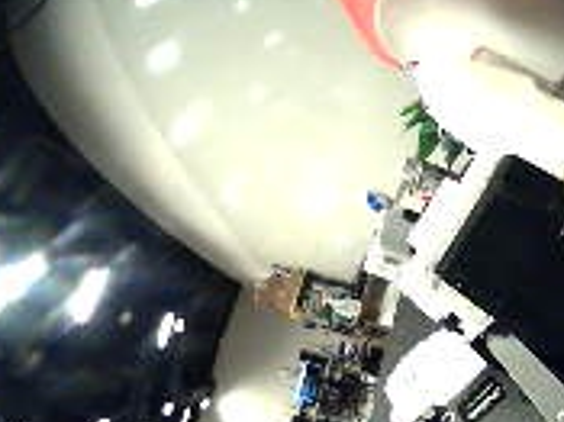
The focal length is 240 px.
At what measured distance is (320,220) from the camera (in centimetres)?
148.8

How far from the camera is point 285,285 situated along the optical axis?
8.522ft

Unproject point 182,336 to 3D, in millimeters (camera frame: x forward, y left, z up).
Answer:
(4874, 2295, -2528)

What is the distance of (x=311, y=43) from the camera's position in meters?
0.63

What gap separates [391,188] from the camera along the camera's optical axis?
0.96 meters

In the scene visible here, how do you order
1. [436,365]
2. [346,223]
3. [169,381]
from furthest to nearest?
[169,381]
[346,223]
[436,365]

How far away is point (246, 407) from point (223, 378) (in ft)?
3.06

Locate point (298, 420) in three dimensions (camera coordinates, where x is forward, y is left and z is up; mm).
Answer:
(4185, -20, -4458)

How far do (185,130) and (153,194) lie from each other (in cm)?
196.0

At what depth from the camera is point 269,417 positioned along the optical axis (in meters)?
4.54

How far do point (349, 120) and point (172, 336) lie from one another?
5361 millimetres

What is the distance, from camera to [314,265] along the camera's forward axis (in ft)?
7.75

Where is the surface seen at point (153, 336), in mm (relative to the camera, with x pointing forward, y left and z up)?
(4138, 2554, -2151)

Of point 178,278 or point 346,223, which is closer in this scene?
point 346,223

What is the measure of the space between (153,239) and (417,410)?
4545 mm

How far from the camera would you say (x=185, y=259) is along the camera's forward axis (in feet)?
16.08

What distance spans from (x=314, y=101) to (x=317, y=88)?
55 mm

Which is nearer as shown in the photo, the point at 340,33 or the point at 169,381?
the point at 340,33

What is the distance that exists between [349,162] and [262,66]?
1.572 ft

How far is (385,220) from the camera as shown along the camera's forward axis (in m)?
0.81

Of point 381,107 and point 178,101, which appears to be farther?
point 178,101

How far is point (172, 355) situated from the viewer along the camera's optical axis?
15.026ft

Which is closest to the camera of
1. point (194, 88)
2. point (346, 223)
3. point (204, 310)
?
point (194, 88)
